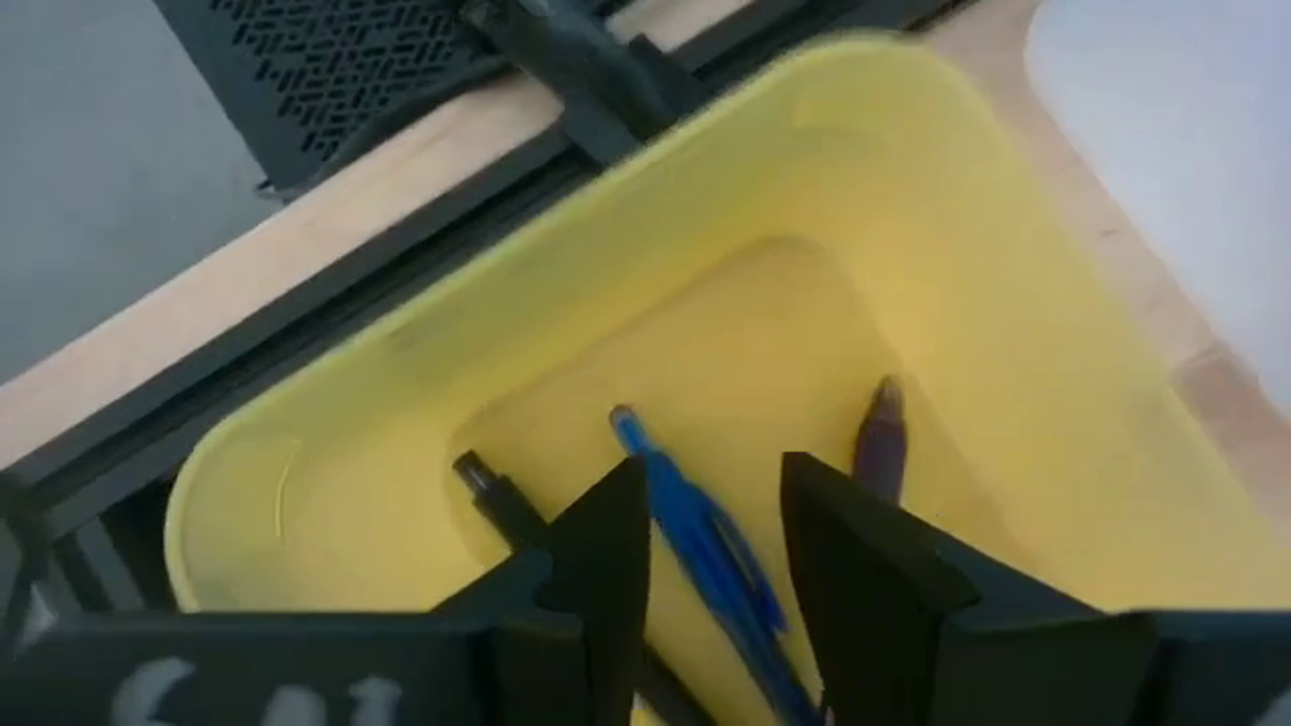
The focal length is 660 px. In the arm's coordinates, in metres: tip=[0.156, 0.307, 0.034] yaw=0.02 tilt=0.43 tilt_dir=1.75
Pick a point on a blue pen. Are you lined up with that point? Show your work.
Blue pen: at (698, 545)
Going straight down, the gripper lands at: (710, 467)
Gap right in the image ≈ -0.002 m
Gap up in the image ≈ -0.017 m
Image right, in the arm's axes = (cos(yaw), sin(yaw)) = (cos(0.02), sin(0.02)) = (1.000, 0.020)
Image up, in the arm's axes = (-sin(yaw), cos(yaw)) = (-0.020, 1.000)
Move = gap right × image right + gap up × image up = -0.002 × (1.000, 0.020) + (-0.017) × (-0.020, 1.000) = (-0.002, -0.017) m
Goal = tip + move = (0.156, 0.307) + (-0.002, -0.017) = (0.154, 0.290) m
Distance to move = √((-0.002)² + (-0.017)²) = 0.017 m
Lined up (within 0.02 m)? 0.017 < 0.02, so yes
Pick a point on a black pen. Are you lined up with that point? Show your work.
Black pen: at (491, 495)
Going straight down, the gripper lands at: (710, 467)
Gap right in the image ≈ -0.048 m
Gap up in the image ≈ -0.006 m
Image right, in the arm's axes = (cos(yaw), sin(yaw)) = (cos(0.02), sin(0.02)) = (1.000, 0.020)
Image up, in the arm's axes = (-sin(yaw), cos(yaw)) = (-0.020, 1.000)
Move = gap right × image right + gap up × image up = -0.048 × (1.000, 0.020) + (-0.006) × (-0.020, 1.000) = (-0.048, -0.007) m
Goal = tip + move = (0.156, 0.307) + (-0.048, -0.007) = (0.108, 0.300) m
Distance to move = √((-0.048)² + (-0.007)²) = 0.049 m
Lined up (within 0.02 m)? 0.049 ≥ 0.02, so no
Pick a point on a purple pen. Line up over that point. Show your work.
Purple pen: at (882, 432)
Going straight down, the gripper lands at: (710, 467)
Gap right in the image ≈ 0.038 m
Gap up in the image ≈ 0.007 m
Image right, in the arm's axes = (cos(yaw), sin(yaw)) = (cos(0.02), sin(0.02)) = (1.000, 0.020)
Image up, in the arm's axes = (-sin(yaw), cos(yaw)) = (-0.020, 1.000)
Move = gap right × image right + gap up × image up = 0.038 × (1.000, 0.020) + 0.007 × (-0.020, 1.000) = (0.038, 0.008) m
Goal = tip + move = (0.156, 0.307) + (0.038, 0.008) = (0.194, 0.315) m
Distance to move = √(0.038² + 0.008²) = 0.039 m
Lined up before the move (within 0.02 m)? 0.039 ≥ 0.02, so no
